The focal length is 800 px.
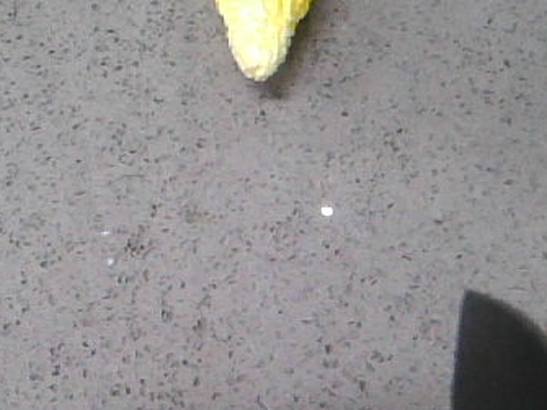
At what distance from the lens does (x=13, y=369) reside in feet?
0.821

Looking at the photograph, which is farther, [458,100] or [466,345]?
[458,100]

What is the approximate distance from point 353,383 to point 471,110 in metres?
0.113

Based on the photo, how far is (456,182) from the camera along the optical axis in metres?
0.290

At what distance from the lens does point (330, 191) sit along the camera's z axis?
0.286 metres

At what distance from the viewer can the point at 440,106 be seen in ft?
0.999

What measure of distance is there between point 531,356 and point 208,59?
0.227 metres

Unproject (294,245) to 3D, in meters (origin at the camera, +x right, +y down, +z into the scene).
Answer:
(0.007, 0.014, 0.275)

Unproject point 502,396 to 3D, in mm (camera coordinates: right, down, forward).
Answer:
(28, 24, 106)

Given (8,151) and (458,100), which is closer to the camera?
(8,151)

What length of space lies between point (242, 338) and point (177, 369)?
0.023 m

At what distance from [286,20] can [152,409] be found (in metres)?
0.140

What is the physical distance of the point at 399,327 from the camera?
0.868ft

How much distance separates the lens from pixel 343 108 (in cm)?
30.2

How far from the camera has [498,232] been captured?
282 millimetres

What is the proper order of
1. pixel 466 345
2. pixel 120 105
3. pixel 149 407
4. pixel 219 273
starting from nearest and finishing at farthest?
pixel 466 345
pixel 149 407
pixel 219 273
pixel 120 105

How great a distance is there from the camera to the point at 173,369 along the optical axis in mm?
254

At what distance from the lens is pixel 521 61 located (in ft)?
1.037

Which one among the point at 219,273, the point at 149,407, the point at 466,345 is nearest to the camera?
the point at 466,345

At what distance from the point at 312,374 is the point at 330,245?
0.044m

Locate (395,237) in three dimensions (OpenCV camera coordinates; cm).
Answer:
(4.1, 1.1, 27.9)

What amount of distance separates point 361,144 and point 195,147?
6.0cm

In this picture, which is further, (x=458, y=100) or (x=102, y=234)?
(x=458, y=100)
